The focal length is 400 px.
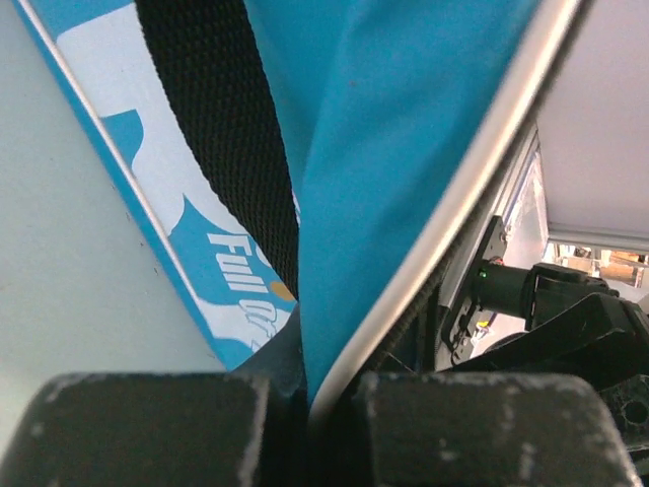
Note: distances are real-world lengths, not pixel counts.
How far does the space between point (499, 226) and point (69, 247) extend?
20.76 inches

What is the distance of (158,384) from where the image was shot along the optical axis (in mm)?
35

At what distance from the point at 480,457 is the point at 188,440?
0.02m

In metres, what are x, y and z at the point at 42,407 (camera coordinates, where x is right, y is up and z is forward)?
(-0.025, -0.013, 0.034)

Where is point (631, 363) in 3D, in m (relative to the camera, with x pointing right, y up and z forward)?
(0.122, -0.045, 0.158)

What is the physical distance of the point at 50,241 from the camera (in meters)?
0.17

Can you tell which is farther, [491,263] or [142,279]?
[491,263]

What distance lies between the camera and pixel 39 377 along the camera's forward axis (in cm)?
17.0

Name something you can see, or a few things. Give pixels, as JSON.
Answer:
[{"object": "black strap", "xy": [218, 142]}]

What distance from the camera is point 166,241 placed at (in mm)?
196

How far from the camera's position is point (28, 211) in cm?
15.9

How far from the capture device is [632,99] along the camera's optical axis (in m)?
0.56

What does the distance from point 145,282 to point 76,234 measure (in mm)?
40

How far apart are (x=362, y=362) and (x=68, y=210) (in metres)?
0.16

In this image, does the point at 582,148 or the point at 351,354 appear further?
the point at 582,148

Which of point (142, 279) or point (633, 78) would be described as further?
point (633, 78)

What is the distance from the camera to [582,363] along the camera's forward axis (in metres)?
0.17

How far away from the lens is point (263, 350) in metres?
0.09
